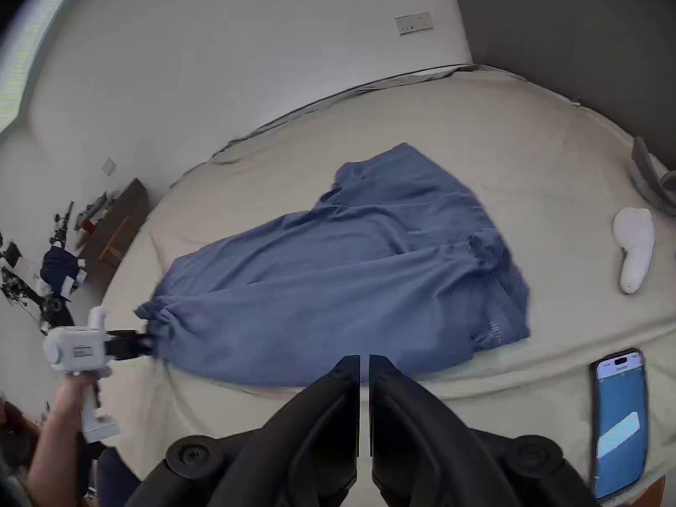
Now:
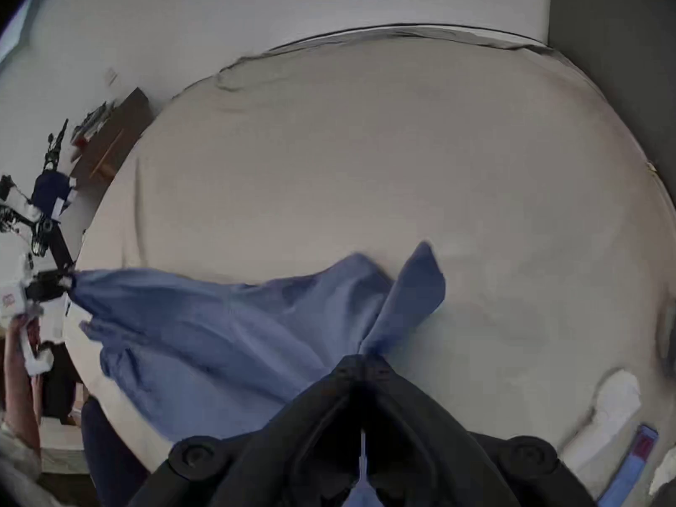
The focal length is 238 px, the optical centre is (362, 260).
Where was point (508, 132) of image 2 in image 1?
[460, 123]
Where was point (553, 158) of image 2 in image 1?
[496, 126]
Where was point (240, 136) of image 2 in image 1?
[255, 183]
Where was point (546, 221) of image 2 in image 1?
[506, 157]
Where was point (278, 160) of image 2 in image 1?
[296, 185]
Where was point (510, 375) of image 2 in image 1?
[532, 241]
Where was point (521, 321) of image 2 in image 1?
[518, 208]
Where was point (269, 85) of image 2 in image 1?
[267, 150]
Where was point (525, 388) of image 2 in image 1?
[550, 247]
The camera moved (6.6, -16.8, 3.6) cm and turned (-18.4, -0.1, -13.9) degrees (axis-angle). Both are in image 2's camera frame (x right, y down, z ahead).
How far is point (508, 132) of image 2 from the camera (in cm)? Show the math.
Match in image 1: (460, 123)
Lens distortion: too large to triangulate
Depth ≈ 31.2 cm
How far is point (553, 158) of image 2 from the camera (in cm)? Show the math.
Match in image 1: (496, 126)
Lens distortion: too large to triangulate
Depth ≈ 27.9 cm
